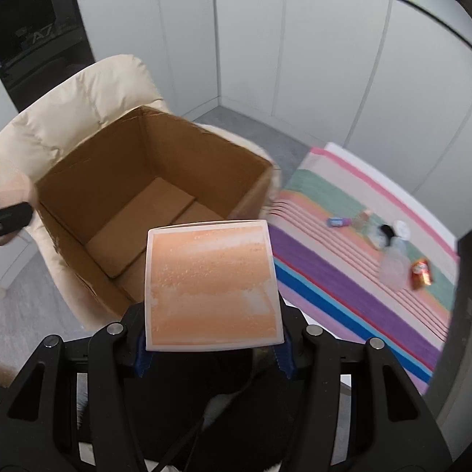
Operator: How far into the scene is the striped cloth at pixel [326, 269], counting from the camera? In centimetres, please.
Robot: About 38.8 cm.
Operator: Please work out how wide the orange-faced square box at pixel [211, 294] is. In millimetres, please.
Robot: About 50 mm.
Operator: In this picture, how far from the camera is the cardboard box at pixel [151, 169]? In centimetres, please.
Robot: About 52.7 cm.
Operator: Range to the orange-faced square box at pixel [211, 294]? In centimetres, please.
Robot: About 7.9 cm.
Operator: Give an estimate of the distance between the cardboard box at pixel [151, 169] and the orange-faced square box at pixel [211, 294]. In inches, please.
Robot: About 19.8 in.
